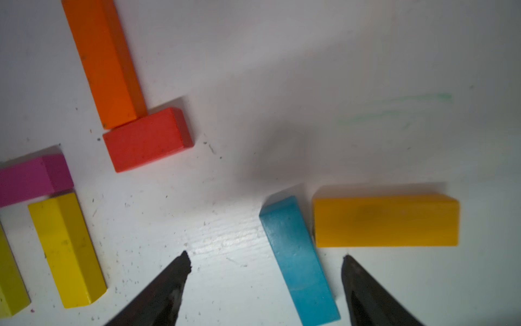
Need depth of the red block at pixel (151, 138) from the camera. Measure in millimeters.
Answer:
around 134mm
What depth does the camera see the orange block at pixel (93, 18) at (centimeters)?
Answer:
around 13.0cm
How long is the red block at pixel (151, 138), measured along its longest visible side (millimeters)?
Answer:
around 62mm
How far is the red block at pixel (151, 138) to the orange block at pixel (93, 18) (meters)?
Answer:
around 0.089m
